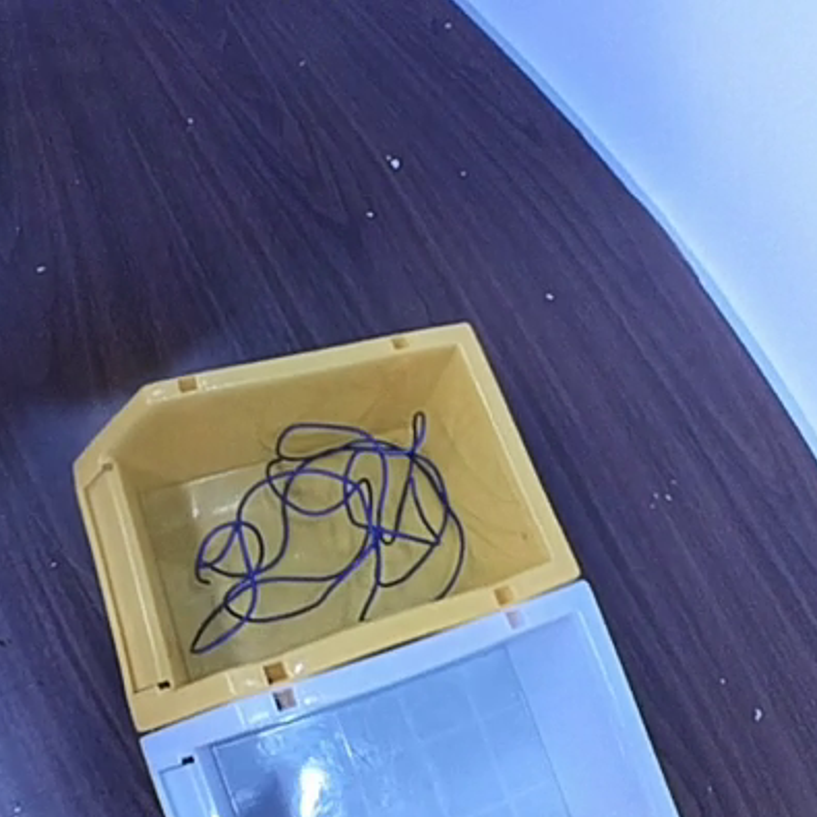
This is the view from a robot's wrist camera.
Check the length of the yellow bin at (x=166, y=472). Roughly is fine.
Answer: Roughly 180 mm
